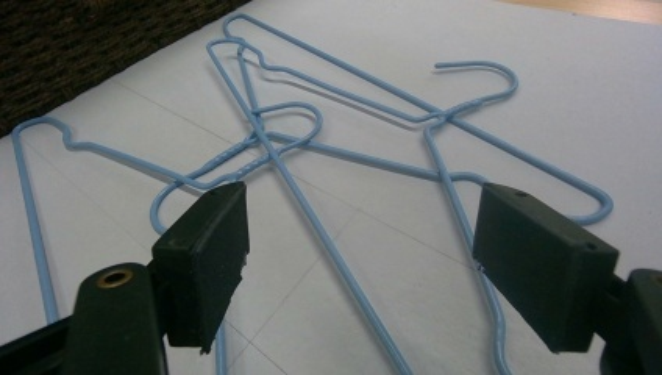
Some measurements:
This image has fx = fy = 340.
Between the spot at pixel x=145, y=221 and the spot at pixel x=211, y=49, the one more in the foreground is the spot at pixel x=145, y=221.
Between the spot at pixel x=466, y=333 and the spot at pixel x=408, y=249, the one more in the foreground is the spot at pixel x=466, y=333.
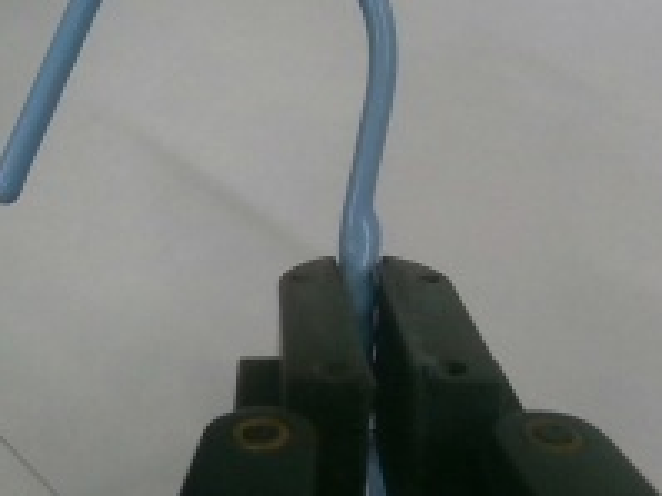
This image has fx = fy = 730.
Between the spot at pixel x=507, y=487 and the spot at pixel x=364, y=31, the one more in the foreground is the spot at pixel x=507, y=487.
